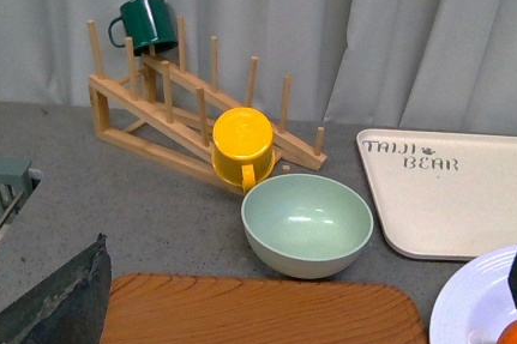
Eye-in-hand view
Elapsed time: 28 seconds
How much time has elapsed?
28 seconds have elapsed.
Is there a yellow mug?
Yes, there is a yellow mug on the wooden rack.
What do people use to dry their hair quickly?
A hair dryer
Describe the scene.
A wooden rack holds a dark green mug and a yellow mug on a grey surface, with a pale green bowl in front of it. A cream tray with lettering sits to the right, near a partly visible white plate with something orange-red on it. A brown wooden board lies in the foreground, and a light grey curtain hangs behind.
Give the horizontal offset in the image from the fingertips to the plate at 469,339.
17.2 cm right
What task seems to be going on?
Sorting or putting away kitchenware
